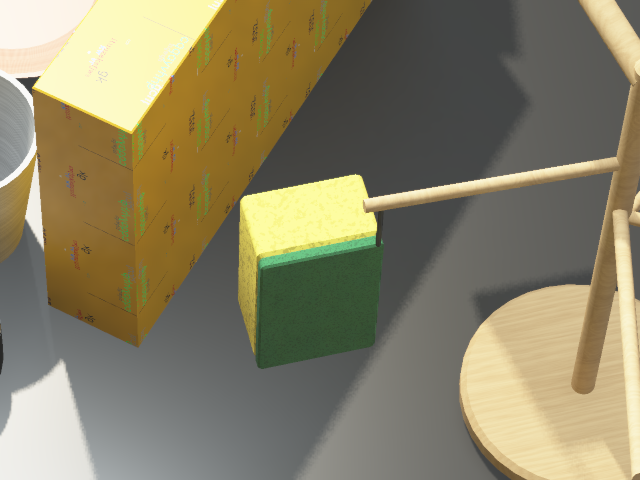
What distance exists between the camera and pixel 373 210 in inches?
51.95

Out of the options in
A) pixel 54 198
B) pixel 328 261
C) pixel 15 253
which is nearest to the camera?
pixel 328 261

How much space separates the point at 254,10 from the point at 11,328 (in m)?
0.211

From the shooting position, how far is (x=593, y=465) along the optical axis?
148.0 cm

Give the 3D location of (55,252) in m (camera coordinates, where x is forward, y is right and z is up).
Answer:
(1.490, -0.131, -0.006)

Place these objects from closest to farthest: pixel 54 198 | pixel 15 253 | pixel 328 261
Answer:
pixel 328 261 < pixel 54 198 < pixel 15 253

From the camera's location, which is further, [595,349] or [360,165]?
[360,165]

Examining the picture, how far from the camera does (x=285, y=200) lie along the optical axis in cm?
136.0

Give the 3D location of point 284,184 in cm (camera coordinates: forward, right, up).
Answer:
(158.4, -1.9, 2.9)

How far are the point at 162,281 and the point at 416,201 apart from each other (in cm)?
22.9

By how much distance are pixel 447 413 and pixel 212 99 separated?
20.0 centimetres

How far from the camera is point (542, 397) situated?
150.1 cm

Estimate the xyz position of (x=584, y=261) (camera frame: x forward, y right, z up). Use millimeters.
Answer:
(1563, 137, -11)

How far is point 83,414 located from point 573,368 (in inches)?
9.68

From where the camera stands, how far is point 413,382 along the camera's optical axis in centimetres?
151.9

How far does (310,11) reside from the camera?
1.552 metres

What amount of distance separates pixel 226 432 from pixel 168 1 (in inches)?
8.91

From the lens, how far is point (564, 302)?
1.532 metres

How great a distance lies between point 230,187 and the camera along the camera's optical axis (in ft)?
5.098

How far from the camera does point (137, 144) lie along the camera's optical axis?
4.541 ft

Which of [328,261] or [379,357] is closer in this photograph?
[328,261]

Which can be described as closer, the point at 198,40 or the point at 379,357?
the point at 198,40

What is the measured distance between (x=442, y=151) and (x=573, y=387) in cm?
16.6
